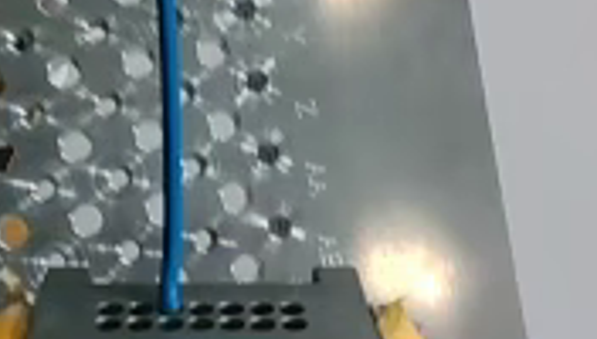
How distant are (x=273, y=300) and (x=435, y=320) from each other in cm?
16.1

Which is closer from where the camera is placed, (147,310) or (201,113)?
(147,310)

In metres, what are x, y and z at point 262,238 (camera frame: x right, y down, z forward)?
(-0.009, 0.019, 0.272)

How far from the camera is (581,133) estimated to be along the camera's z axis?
31.8 centimetres

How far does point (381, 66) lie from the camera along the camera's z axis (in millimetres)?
283

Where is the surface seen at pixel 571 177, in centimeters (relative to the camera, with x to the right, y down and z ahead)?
(8.0, 0.3, 31.6)

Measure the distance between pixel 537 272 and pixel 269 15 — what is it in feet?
0.36

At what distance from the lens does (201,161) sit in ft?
0.89

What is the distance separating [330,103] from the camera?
28.0 cm

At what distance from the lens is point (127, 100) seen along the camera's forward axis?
26.8 cm

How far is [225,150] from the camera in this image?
0.27 meters

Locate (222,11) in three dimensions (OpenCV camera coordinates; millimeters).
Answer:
(-21, -42, 275)

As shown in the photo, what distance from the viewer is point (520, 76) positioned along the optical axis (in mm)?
316

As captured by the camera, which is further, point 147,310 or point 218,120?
point 218,120

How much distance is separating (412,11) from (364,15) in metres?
0.01

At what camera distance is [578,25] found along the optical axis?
321mm

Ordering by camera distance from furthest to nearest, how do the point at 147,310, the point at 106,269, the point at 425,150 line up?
the point at 425,150, the point at 106,269, the point at 147,310

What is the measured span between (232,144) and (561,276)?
0.11 meters

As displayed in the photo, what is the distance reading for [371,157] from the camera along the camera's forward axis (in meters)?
0.28

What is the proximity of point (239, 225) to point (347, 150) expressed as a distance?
3.6 cm

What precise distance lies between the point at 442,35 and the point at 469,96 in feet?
0.06

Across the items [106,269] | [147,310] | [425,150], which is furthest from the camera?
[425,150]
